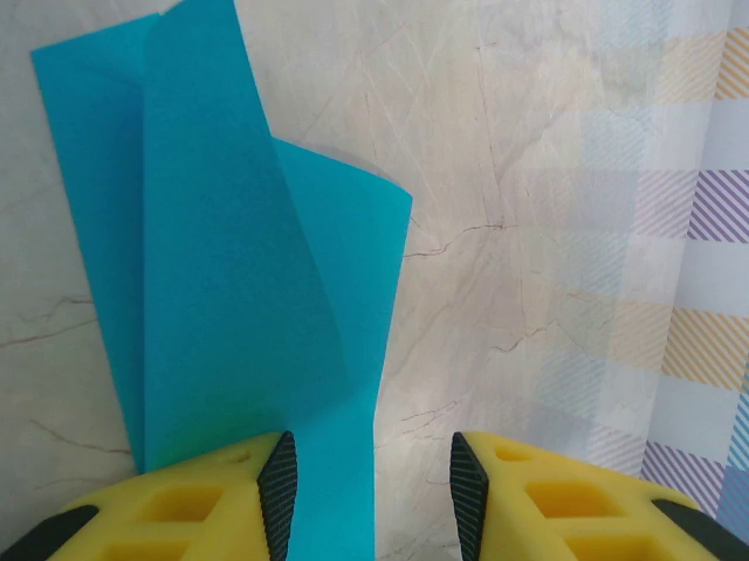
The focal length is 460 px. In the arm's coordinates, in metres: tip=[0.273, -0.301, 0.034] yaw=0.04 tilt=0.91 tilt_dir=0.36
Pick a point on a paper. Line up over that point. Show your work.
Paper: pixel (242, 254)
Spot straight below the gripper: (319, 431)
Gap right in the picture ≈ -0.018 m
Gap up in the picture ≈ 0.042 m
Picture right, in the arm's axes = (cos(yaw), sin(yaw)) = (cos(0.04), sin(0.04)) = (0.999, 0.040)
Picture up, in the arm's axes = (-sin(yaw), cos(yaw)) = (-0.040, 0.999)
Move = gap right · picture right + gap up · picture up = -0.018 · (0.999, 0.040) + 0.042 · (-0.040, 0.999) = (-0.020, 0.041) m
Goal = tip + move = (0.273, -0.301) + (-0.020, 0.041) = (0.253, -0.260) m
Length of the move = √((-0.020)² + 0.041²) = 0.046 m
Lined up before moving (within 0.02 m)? 0.046 ≥ 0.02, so no
